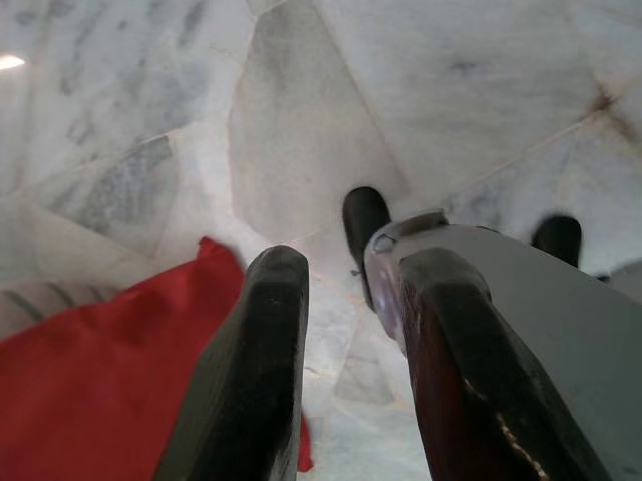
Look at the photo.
Question: For my depth test, please say which of the point at 434,80 and the red pillow at 90,392 is the farther object.
Answer: The point at 434,80

Question: Looking at this photo, what's the depth of the point at 61,63?
Answer: About 627 mm

Question: i need the depth for the point at 584,22
Answer: About 594 mm

Question: Quick sanity check: the point at 32,353 more than 600 mm out from the camera? Return a boolean.
Answer: False

Question: distance camera the point at 410,17
Answer: About 599 mm

